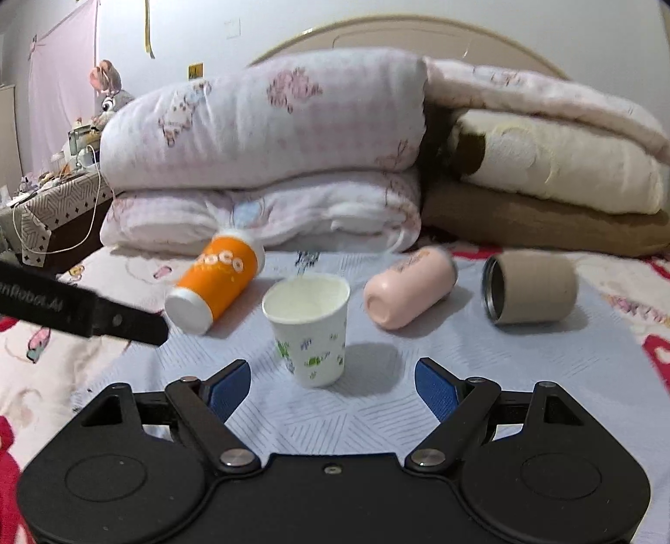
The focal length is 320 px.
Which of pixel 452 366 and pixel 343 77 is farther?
pixel 343 77

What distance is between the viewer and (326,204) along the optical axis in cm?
48.2

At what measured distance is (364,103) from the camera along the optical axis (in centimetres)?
41.2

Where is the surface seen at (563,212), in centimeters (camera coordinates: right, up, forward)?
(43.4, 12.1, 49.7)

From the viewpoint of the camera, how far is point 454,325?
0.331m

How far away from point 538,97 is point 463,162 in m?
0.206

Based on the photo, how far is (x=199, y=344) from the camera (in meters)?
0.328

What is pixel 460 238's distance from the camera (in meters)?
0.583

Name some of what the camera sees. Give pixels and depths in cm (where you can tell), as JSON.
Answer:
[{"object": "tan tumbler", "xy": [530, 288], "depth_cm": 28.6}, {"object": "pale blue striped cloth", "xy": [422, 406]}, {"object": "cluttered side table", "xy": [53, 211]}, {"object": "white paper cup", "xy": [310, 327], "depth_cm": 22.8}, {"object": "pink bottle", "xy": [407, 291], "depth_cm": 31.2}]

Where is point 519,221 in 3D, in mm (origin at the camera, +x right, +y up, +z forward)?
(336, 97, 517)

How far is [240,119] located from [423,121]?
0.921 ft

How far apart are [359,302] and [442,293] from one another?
0.098 m

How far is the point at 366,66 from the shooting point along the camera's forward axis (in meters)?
0.403

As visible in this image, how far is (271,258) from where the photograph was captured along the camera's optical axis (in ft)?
1.657

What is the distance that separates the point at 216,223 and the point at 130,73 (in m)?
1.251

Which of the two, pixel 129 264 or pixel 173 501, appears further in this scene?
pixel 129 264

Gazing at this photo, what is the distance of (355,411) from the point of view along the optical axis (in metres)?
0.242
